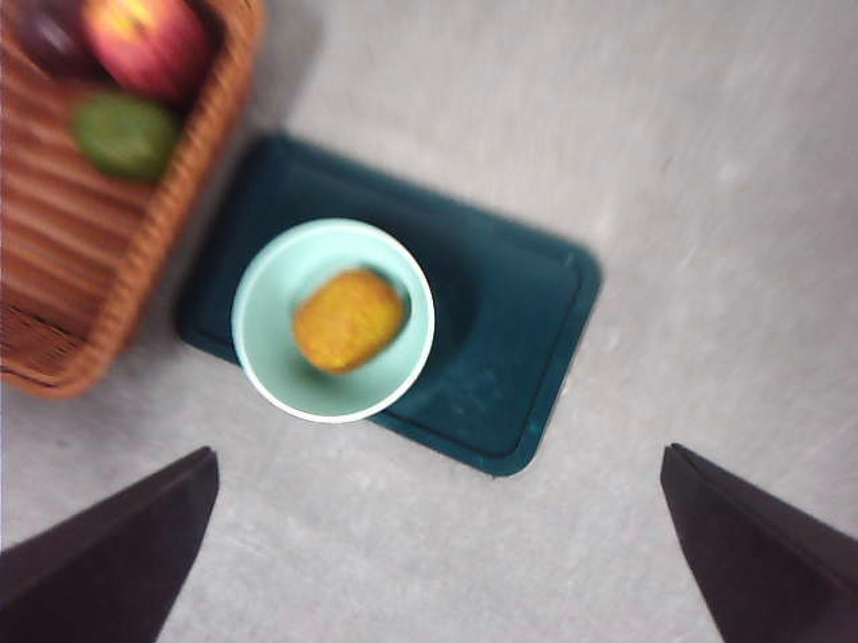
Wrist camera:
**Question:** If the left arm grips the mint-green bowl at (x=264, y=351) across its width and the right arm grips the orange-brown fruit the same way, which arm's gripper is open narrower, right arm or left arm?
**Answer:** right arm

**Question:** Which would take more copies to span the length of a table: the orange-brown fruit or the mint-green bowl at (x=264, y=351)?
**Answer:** the orange-brown fruit

